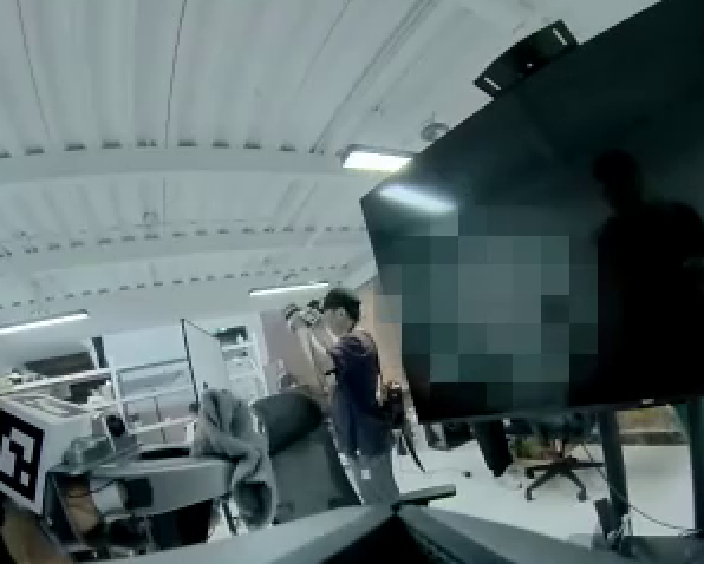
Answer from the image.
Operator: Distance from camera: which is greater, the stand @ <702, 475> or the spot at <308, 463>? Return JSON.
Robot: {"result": "spot at <308, 463>"}
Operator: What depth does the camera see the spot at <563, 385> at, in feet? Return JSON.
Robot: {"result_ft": 2.1}
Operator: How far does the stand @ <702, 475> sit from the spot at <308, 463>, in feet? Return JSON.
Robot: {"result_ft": 3.9}
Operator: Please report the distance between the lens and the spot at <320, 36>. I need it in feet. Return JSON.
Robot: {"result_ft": 6.0}
